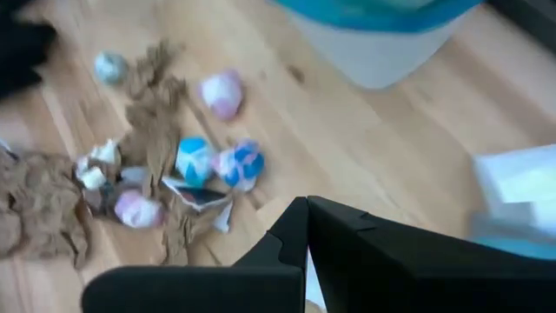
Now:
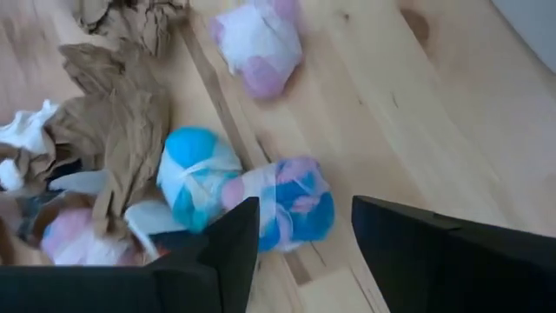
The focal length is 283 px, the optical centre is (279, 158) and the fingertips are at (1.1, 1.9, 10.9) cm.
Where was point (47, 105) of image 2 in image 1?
[110, 141]
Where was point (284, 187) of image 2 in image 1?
[239, 152]
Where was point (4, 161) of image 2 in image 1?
[94, 168]
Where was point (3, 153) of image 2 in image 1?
[92, 164]
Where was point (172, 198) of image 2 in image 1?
[184, 171]
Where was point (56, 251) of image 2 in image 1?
[123, 209]
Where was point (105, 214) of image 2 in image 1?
[149, 186]
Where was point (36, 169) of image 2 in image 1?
[110, 171]
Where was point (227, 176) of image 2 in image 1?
[211, 156]
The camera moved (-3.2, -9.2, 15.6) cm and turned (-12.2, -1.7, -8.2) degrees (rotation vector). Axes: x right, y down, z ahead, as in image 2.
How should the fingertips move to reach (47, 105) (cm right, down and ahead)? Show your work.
In image 1: (110, 141)
Lens distortion: small
With the camera's turn undone = (110, 141) rotated by (12.2, 1.7, 8.2) degrees = (122, 55)
Disparity in x = 122 − 47 = 75 px
Pixels from centre = 122 − 279 = -157 px
Depth = (focal length × move right − pixels from centre × move ahead) / disparity = (283 × (-3.2) − (-157) × 15.6) / 75 = (-905.6 − (-2449.2)) / 75 = 1543.6 / 75 = 20.6 cm
Right of the camera ≈ -17.1 cm
Down from the camera ≈ -3.9 cm
From the fingertips = (right, down, depth) − fingertips = (-17.1, -3.9, 20.6) − (1.1, 1.9, 10.9) = (-18.2, -5.8, 9.7) cm
Between the fingers? no
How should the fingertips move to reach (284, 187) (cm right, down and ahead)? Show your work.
In image 1: (239, 152)
Lens distortion: small
With the camera's turn undone = (239, 152) rotated by (12.2, 1.7, 8.2) degrees = (252, 86)
Disparity in y = 86 − 187 = -101 px
Pixels from centre = 86 − 158 = -72 px
Depth = (focal length × move down − pixels from centre × move ahead) / disparity = (283 × (-9.2) − (-72) × 15.6) / (-101) = (-2603.6 − (-1123.2)) / (-101) = -1480.4 / (-101) = 14.7 cm
Right of the camera = (x − centre x) × depth / focal length = (284 − 279) × 14.7 / 283 = 0.3 cm
Down from the camera = (y − centre y) × depth / focal length = (187 − 158) × 14.7 / 283 = 1.5 cm
From the fingertips = (right, down, depth) − fingertips = (0.3, 1.5, 14.7) − (1.1, 1.9, 10.9) = (-0.8, -0.4, 3.8) cm
Between the fingers? no
